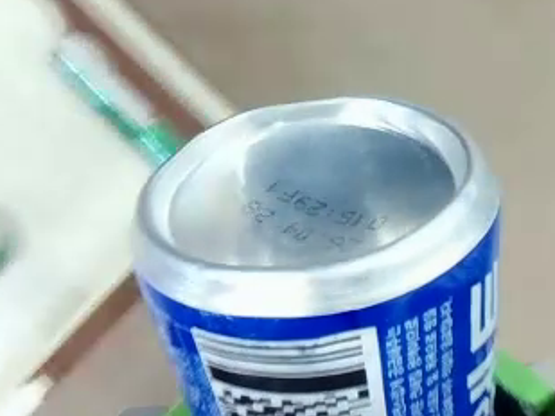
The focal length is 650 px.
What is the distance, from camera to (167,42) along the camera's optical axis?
44.8 centimetres

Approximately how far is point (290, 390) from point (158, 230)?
0.094 feet

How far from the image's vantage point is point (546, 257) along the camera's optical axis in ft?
1.594

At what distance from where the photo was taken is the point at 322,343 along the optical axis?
0.267 ft

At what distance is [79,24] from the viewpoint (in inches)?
10.08

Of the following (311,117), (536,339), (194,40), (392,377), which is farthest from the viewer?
(536,339)

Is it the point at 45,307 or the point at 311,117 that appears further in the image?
the point at 45,307

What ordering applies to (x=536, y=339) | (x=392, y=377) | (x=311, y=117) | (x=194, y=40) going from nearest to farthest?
(x=392, y=377), (x=311, y=117), (x=194, y=40), (x=536, y=339)

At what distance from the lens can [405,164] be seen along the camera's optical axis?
0.095 meters

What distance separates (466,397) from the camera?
95 mm

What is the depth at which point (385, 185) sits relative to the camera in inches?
3.61

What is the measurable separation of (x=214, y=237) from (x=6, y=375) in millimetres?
477

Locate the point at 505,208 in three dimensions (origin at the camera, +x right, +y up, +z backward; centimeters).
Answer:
(17.3, -0.2, -47.7)

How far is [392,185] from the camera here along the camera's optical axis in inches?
3.59

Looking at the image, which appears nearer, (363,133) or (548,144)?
(363,133)

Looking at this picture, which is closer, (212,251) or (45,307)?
(212,251)

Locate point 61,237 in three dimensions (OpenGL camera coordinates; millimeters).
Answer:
(-162, -24, -474)

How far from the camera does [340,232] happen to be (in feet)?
0.281

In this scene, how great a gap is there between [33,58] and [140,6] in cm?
9.0

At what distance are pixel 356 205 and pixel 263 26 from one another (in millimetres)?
381

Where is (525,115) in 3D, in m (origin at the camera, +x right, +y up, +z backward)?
(0.187, 0.068, -0.464)

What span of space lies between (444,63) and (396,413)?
1.325 ft
